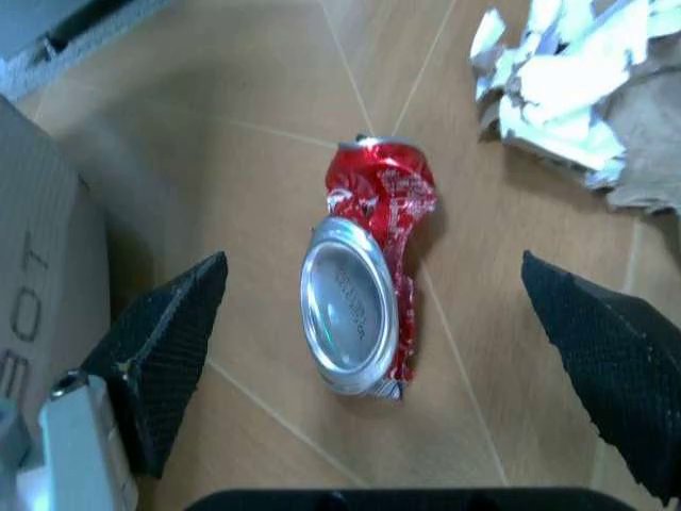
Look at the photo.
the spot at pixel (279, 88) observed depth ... 0.32 metres
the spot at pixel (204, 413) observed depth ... 0.22 metres
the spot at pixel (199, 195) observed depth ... 0.30 metres
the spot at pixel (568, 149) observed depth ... 0.15 metres
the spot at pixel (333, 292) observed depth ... 0.15 metres
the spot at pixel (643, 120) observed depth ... 0.17 metres
